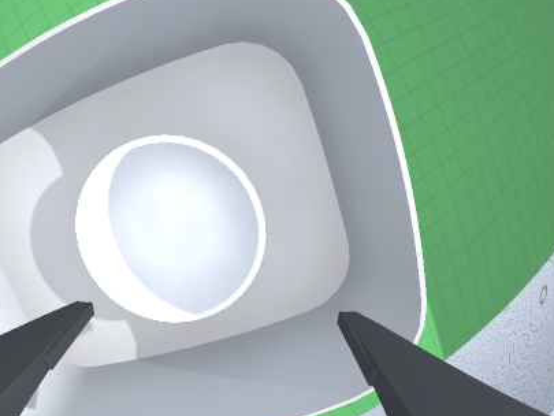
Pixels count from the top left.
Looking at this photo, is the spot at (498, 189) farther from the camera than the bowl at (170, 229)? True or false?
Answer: True.
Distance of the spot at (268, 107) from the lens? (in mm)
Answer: About 148 mm.
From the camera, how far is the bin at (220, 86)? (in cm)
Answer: About 14.2 cm.
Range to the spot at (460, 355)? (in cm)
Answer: About 146.8 cm.
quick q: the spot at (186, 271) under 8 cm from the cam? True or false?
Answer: False.
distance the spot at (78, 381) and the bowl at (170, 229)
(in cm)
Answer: About 12.0 cm.
